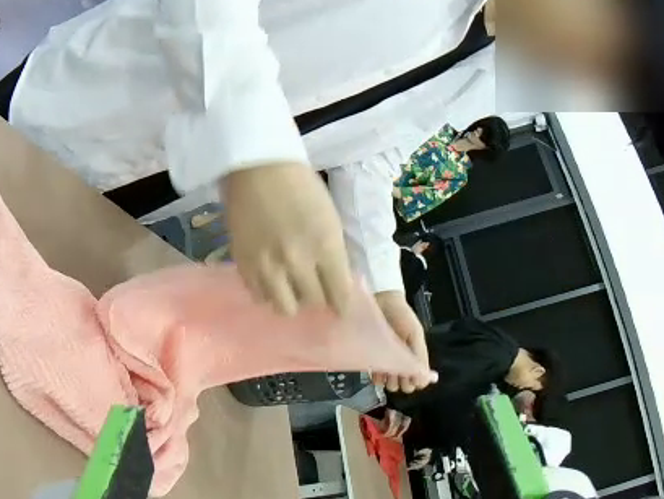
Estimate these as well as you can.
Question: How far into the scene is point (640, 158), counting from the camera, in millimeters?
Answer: 4579mm, roughly.

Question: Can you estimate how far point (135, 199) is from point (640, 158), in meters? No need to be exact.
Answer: Around 4.80m.

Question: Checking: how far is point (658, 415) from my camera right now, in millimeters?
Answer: About 3903mm.

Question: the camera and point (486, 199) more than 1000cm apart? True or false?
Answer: false

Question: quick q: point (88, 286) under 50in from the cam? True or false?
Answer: true

